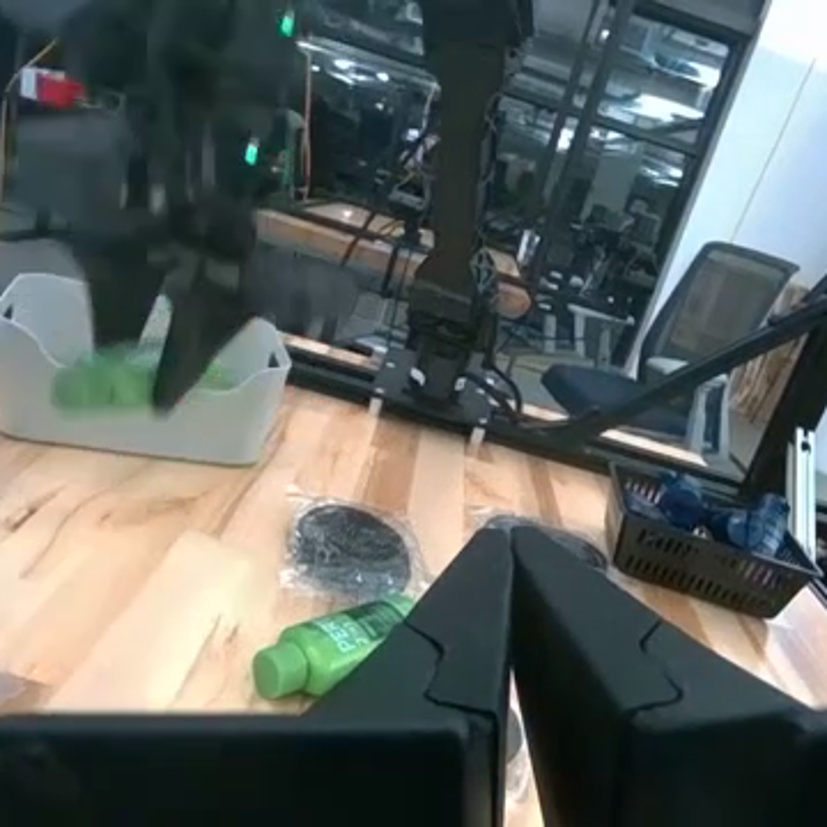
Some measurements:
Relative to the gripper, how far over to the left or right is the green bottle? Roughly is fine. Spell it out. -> left seven centimetres
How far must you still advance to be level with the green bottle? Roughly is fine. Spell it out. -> nineteen centimetres
